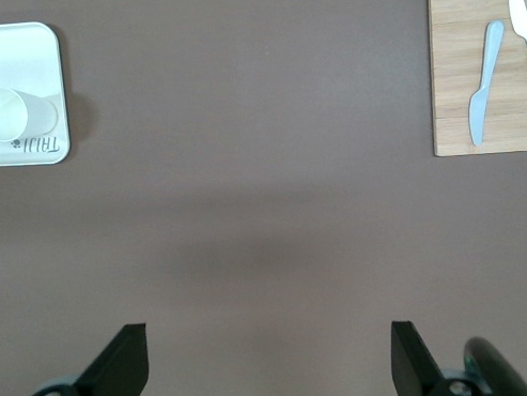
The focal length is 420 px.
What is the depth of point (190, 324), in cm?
68.5
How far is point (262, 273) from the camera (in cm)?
66.3
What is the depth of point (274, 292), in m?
0.665
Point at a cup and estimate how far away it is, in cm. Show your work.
Position in the image: (10, 115)
Opposite edges: (17, 91), (17, 138)
Size in the image = 138 − 91 = 47 px
Physical size ≈ 6.8 cm
Depth = focal length × physical size ÷ size in the image = 420 × 6.8 ÷ 47 = 60.8 cm
